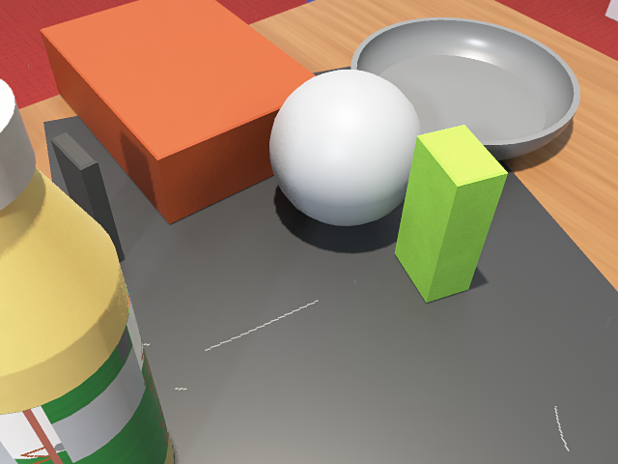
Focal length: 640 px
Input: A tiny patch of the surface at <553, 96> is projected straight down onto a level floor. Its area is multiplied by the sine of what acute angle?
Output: About 37 degrees.
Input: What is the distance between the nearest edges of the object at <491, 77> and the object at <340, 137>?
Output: About 14 millimeters.
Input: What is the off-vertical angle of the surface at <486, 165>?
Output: About 90 degrees.
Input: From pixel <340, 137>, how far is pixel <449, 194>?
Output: About 49 millimeters.
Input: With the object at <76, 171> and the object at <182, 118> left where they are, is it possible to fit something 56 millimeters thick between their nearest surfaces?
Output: No.
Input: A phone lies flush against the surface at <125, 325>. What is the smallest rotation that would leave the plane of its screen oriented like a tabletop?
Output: About 89 degrees.
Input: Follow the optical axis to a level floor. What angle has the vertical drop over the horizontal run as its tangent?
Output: About 47 degrees.
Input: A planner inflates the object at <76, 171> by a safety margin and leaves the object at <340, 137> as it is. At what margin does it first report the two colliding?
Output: About 68 millimeters.
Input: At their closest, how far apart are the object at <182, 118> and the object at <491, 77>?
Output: About 24 millimeters.
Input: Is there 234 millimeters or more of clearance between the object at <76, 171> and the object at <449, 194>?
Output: No.
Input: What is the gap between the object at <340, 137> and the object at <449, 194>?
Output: About 5 millimeters.
